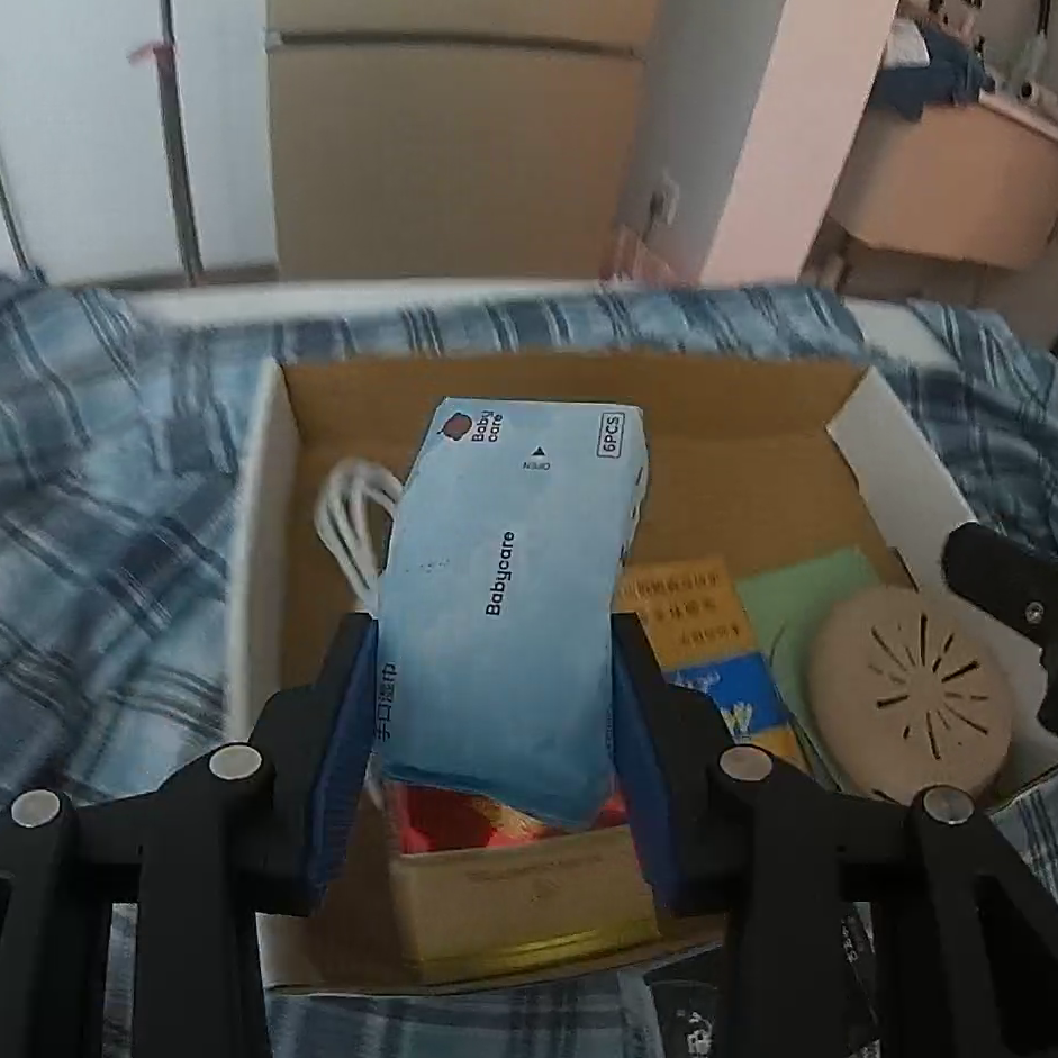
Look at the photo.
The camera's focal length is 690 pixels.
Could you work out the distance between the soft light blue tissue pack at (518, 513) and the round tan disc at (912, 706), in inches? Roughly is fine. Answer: 6
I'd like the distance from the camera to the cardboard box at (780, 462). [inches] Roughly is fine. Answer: 11
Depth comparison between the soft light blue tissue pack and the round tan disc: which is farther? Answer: round tan disc
